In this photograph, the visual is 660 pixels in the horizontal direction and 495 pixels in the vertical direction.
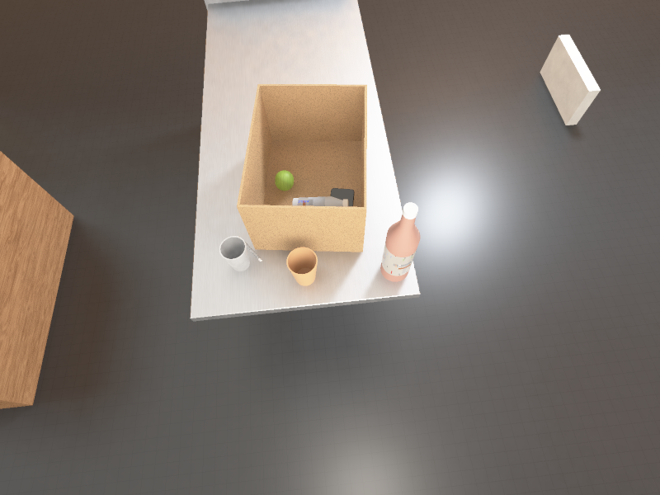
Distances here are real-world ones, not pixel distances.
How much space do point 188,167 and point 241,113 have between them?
0.801 meters

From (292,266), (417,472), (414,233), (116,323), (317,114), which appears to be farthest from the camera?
(116,323)

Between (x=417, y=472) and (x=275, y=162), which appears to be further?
(x=417, y=472)

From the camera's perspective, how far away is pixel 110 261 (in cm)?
182.9

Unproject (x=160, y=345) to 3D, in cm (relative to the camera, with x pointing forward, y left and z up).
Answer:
(164.9, 68.7, -39.6)

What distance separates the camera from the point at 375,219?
3.834 feet

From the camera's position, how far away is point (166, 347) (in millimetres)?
1643

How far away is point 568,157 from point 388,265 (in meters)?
1.523

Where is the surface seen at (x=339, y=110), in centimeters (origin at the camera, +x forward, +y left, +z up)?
(118.5, -2.8, 40.0)

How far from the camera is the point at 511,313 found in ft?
5.459

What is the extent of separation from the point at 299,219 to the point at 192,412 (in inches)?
38.71

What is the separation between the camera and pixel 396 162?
2029mm

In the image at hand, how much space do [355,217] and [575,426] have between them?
120.4 cm

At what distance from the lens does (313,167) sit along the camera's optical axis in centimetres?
125.6

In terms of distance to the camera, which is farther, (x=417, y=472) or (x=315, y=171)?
(x=417, y=472)

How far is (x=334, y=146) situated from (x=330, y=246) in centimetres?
37.1

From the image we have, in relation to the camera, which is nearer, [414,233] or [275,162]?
[414,233]

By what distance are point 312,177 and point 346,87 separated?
27.5cm

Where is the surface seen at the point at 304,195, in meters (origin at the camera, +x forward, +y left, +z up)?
(1.209, 0.075, 0.153)

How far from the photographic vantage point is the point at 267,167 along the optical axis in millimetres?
1250

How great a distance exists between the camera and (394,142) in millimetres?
2089

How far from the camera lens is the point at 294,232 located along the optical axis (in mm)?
1037

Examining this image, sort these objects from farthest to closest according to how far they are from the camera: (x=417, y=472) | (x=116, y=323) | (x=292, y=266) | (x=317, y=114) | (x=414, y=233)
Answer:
(x=116, y=323), (x=417, y=472), (x=317, y=114), (x=292, y=266), (x=414, y=233)
